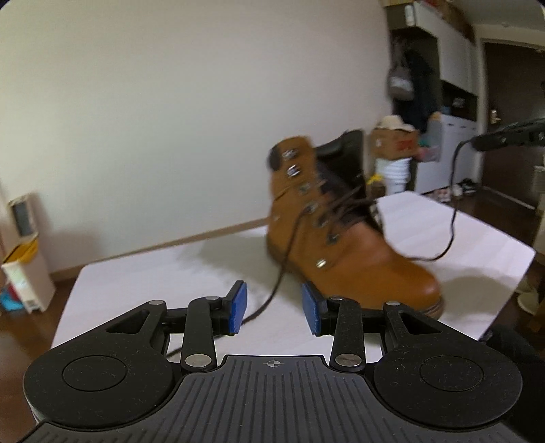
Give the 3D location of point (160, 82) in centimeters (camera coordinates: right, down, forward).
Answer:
(-64.9, -82.8, 122.2)

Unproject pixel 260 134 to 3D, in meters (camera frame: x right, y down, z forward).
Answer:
(-0.077, -0.597, 1.615)

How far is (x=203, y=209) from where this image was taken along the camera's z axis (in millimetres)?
1651

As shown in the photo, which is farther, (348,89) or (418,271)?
(348,89)

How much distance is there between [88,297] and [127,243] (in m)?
1.360

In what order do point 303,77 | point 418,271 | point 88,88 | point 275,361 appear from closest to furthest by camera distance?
point 275,361 → point 418,271 → point 88,88 → point 303,77

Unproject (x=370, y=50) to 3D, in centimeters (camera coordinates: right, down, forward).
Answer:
(83.5, -148.0, 168.2)

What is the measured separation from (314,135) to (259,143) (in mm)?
437

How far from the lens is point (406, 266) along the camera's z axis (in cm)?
23.8

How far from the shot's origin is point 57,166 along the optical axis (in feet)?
3.642

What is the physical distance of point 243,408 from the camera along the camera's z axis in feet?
0.155

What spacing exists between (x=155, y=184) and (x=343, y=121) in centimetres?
144.7

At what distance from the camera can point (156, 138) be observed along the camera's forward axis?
53.08 inches

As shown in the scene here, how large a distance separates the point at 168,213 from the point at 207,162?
415 mm

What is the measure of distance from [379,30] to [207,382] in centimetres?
255.8

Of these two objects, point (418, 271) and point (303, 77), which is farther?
point (303, 77)

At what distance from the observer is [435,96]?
6.051 ft

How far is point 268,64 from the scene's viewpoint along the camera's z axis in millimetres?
1440

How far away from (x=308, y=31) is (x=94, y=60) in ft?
4.695

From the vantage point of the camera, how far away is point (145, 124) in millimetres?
1284

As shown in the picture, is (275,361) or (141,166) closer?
(275,361)

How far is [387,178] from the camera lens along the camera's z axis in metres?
1.923

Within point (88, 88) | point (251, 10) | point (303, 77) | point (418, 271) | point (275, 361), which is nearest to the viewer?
point (275, 361)
